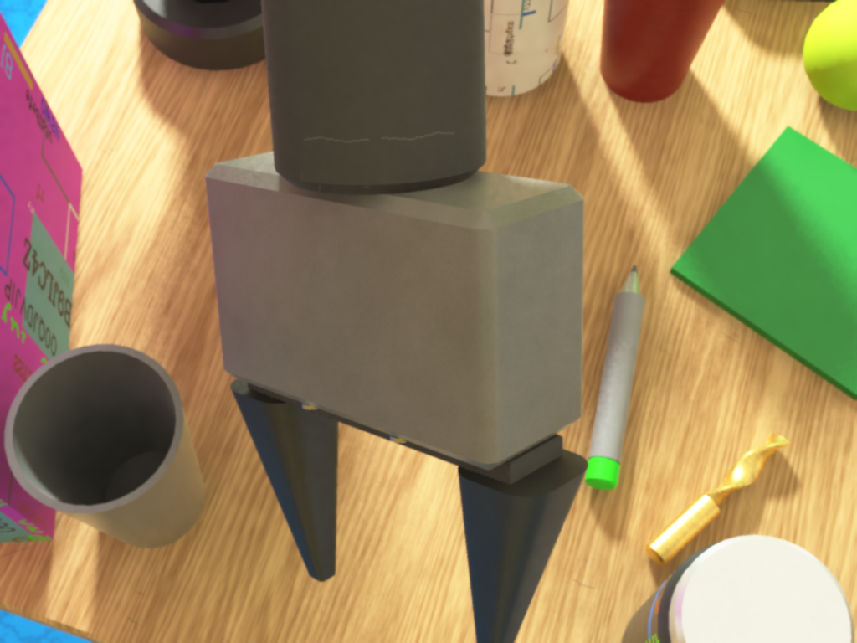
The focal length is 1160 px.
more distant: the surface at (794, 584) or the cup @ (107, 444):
the cup @ (107, 444)
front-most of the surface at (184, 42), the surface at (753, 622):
the surface at (753, 622)
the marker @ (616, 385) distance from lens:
0.542 m
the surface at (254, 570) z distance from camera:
0.522 m
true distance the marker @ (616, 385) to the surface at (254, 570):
0.187 m
